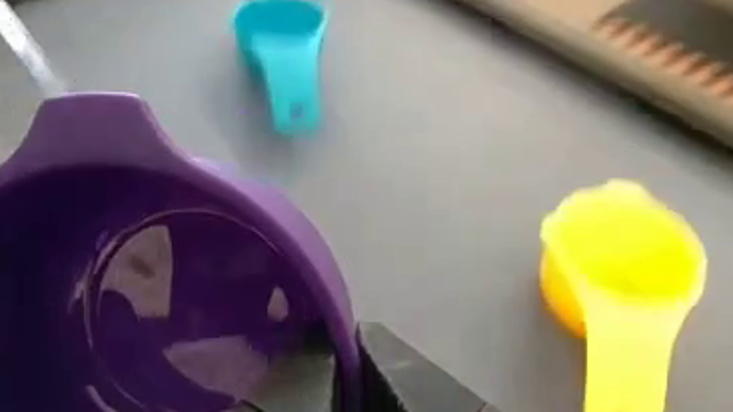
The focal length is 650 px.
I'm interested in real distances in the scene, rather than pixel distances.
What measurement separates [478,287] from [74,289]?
0.257 m

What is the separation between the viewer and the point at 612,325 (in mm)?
295

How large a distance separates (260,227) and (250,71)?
39.2 cm

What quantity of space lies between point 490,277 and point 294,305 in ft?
0.795

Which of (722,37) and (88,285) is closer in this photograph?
(88,285)

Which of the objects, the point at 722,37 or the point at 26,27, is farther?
the point at 722,37

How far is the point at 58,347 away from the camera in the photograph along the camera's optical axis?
0.123m

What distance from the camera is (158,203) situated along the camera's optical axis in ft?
0.413

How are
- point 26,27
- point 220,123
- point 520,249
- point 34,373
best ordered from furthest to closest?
1. point 26,27
2. point 220,123
3. point 520,249
4. point 34,373

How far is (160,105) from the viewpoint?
1.417 ft

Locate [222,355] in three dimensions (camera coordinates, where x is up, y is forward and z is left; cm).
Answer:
(-3.1, 13.2, 3.0)

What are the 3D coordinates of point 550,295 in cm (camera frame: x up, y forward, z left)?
(-4.6, 34.1, -9.3)

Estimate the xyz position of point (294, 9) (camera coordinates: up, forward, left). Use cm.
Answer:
(14.1, 47.5, 5.3)

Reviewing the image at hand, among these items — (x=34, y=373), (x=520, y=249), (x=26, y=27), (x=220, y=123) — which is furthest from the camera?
(x=26, y=27)

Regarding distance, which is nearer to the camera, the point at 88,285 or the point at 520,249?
the point at 88,285

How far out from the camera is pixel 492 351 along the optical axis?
325 mm

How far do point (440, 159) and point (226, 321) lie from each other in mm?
303

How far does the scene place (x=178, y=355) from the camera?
5.17 inches

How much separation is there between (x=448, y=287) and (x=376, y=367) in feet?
0.881

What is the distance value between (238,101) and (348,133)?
0.080m

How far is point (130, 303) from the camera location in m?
0.129

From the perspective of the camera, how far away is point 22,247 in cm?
11.4

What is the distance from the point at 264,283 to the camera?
131 millimetres
